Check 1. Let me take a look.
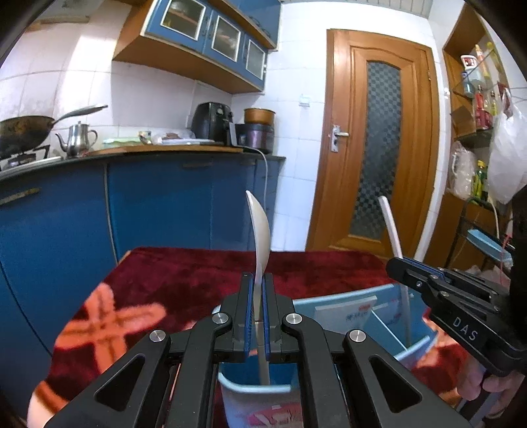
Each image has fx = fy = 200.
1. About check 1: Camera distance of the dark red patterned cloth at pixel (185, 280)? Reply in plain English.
From where the picture was taken, the dark red patterned cloth at pixel (185, 280) is about 29.3 centimetres away.
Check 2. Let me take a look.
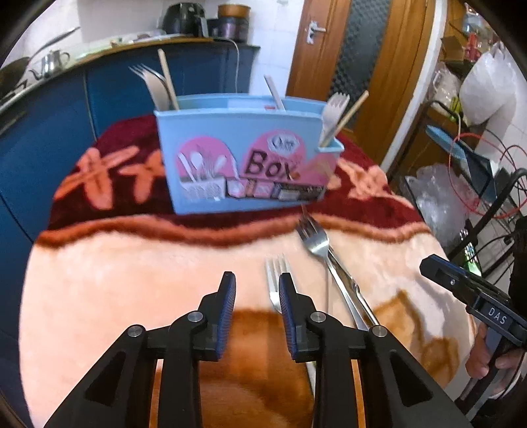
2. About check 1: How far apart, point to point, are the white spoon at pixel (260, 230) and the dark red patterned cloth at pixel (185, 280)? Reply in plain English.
The Euclidean distance from the white spoon at pixel (260, 230) to the dark red patterned cloth at pixel (185, 280) measures 22.6 centimetres.
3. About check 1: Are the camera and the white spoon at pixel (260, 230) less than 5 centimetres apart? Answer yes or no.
no
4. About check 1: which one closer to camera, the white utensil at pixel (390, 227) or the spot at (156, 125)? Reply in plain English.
Of the white utensil at pixel (390, 227) and the spot at (156, 125), the shallower in depth is the white utensil at pixel (390, 227).
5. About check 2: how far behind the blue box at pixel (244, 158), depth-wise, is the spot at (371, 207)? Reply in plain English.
With the blue box at pixel (244, 158) set to zero depth, the spot at (371, 207) sits at 8.3 centimetres.
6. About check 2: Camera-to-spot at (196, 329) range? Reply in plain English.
The spot at (196, 329) lies at roughly 7.0 centimetres from the camera.
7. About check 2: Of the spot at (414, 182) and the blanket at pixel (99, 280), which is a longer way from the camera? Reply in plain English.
Of the spot at (414, 182) and the blanket at pixel (99, 280), the more remote from the camera is the spot at (414, 182).
